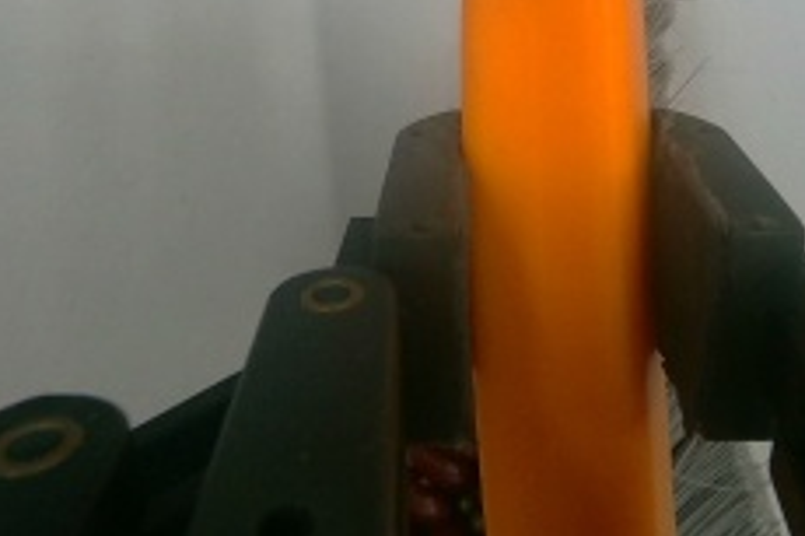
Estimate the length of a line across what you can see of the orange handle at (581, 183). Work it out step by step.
Physical span ≈ 2.0 cm
Edges: (473, 190), (644, 179)
Span in pixels = √((644 − 473)² + (190 − 179)²) = 171 px
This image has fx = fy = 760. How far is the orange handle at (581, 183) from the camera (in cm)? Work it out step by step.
Distance from the camera = focal length × physical span ÷ span in pixels = 760 × 2.0 ÷ 171 = 8.9 cm
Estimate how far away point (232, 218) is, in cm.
14.2
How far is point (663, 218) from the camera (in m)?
0.089
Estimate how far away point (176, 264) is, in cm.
13.8
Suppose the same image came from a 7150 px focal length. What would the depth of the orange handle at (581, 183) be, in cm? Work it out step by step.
Distance from the camera = focal length × physical span ÷ span in pixels = 7150 × 2.0 ÷ 171 = 83.6 cm
